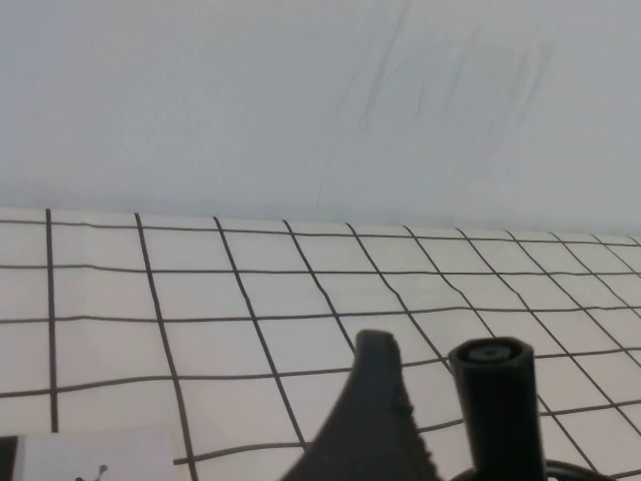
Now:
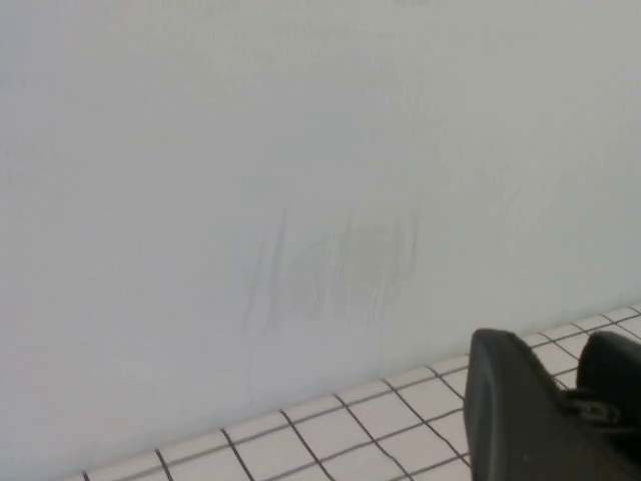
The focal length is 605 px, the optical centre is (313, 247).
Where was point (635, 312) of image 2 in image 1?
out of view
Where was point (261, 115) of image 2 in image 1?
out of view
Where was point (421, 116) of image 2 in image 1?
out of view
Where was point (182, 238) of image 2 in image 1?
out of view
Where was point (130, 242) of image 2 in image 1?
out of view
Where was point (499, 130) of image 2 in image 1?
out of view
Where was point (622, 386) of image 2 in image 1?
on the gripper
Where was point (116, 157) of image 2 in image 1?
out of view
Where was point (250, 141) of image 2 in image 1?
out of view
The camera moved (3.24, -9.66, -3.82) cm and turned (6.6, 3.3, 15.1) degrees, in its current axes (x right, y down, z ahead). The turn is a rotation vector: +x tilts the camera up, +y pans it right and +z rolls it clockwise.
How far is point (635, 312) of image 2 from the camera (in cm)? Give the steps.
Match in image 1: out of view, so can't triangulate
Estimated depth ~ 64.7 cm
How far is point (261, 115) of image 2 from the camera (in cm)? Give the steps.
Match in image 1: out of view, so can't triangulate
Estimated depth ~ 36.7 cm
